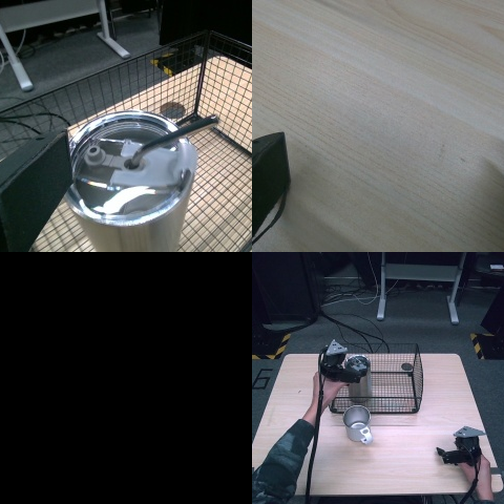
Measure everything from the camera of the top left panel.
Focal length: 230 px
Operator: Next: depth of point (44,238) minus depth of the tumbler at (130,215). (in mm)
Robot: 171
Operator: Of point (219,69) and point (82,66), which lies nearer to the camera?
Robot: point (219,69)
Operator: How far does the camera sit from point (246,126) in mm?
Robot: 390
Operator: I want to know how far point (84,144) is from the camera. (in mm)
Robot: 169
